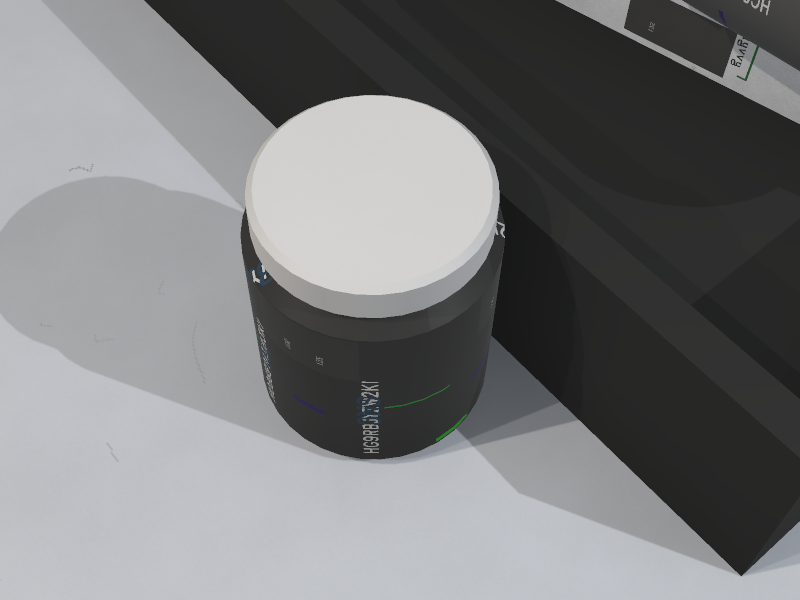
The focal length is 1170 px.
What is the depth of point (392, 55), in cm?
37.6
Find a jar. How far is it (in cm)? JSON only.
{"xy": [373, 272], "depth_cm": 30.1}
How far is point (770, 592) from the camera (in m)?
0.357
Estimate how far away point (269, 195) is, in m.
0.314
